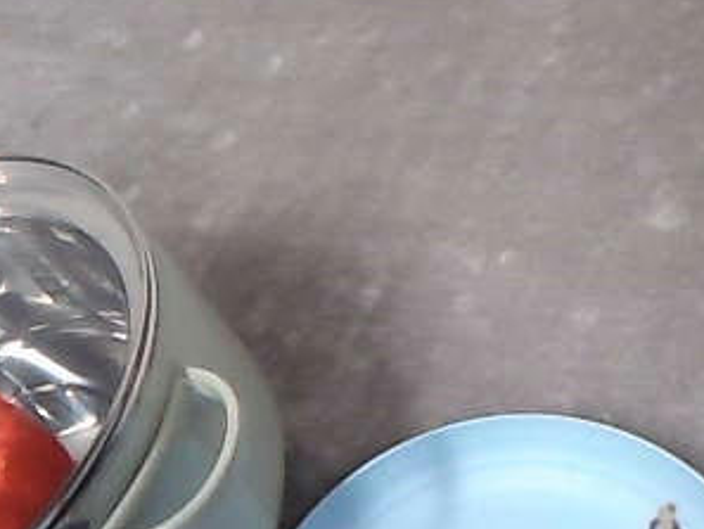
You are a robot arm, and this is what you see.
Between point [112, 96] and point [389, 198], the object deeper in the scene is point [112, 96].
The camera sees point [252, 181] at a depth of six hundred thirteen millimetres.
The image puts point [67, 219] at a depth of four hundred forty-seven millimetres.
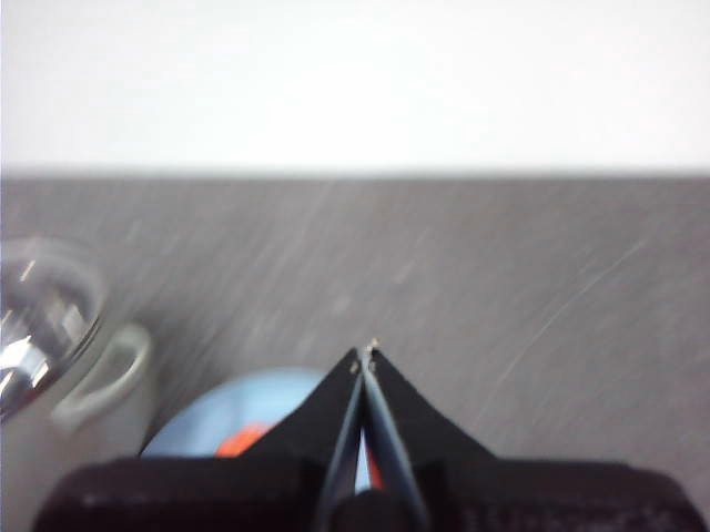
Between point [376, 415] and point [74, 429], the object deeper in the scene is point [74, 429].
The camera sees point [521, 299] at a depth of five hundred thirty-four millimetres.
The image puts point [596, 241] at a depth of six hundred eleven millimetres.
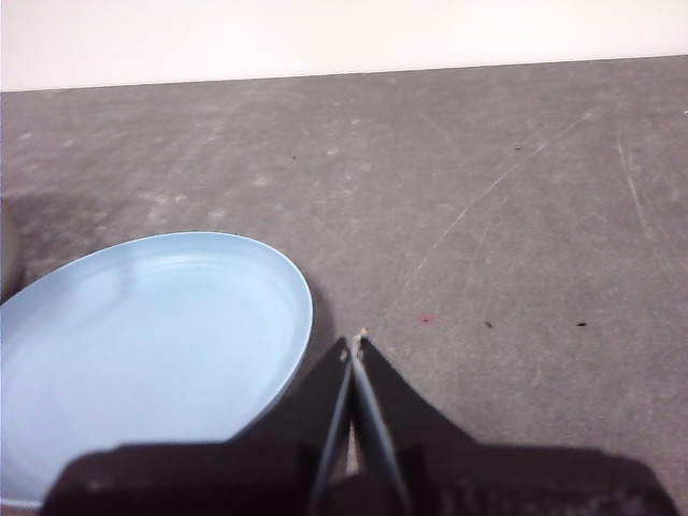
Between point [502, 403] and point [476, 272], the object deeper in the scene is point [476, 272].
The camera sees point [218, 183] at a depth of four hundred seventy millimetres.
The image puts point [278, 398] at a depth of two hundred thirty-six millimetres.
